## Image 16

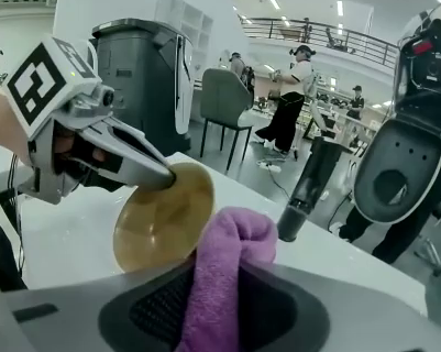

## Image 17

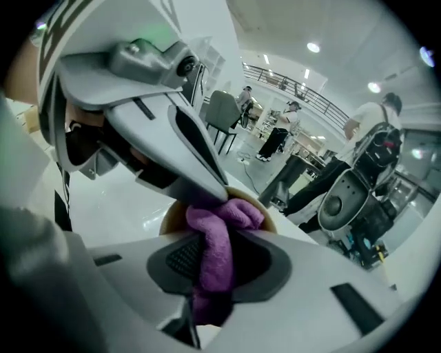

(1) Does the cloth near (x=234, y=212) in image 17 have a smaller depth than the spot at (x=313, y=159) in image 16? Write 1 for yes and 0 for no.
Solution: 1
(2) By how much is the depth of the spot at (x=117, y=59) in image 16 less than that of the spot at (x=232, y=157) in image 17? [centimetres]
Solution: 85.1
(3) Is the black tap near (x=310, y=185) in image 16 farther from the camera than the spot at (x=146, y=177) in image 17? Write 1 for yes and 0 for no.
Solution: 1
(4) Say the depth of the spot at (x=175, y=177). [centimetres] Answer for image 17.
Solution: 6.4
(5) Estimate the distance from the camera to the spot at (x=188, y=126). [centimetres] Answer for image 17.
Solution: 10.2
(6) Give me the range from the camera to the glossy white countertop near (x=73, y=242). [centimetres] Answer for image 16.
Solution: 18.8
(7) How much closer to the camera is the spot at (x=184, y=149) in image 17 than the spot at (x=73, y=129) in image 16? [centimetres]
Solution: 3.7
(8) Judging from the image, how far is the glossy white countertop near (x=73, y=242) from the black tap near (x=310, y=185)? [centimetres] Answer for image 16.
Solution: 34.7
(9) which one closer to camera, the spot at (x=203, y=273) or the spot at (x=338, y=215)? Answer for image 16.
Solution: spot at (x=203, y=273)
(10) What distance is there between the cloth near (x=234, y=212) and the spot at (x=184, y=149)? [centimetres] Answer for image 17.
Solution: 5.8
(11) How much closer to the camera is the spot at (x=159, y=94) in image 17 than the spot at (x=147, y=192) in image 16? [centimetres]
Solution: 11.2
